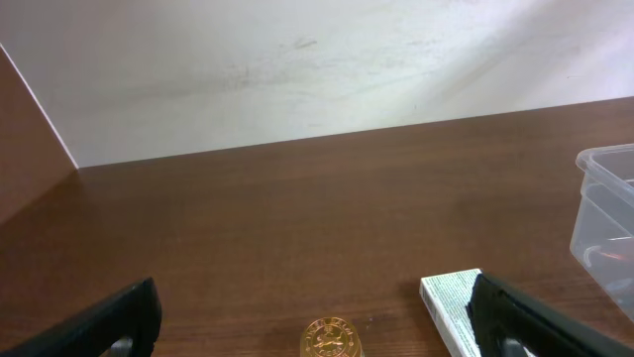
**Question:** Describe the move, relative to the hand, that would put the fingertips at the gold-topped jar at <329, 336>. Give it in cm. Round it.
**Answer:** Right: 1 cm / down: 11 cm / forward: 7 cm

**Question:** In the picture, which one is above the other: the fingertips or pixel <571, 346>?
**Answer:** The fingertips

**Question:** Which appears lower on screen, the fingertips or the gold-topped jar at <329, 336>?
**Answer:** The gold-topped jar at <329, 336>

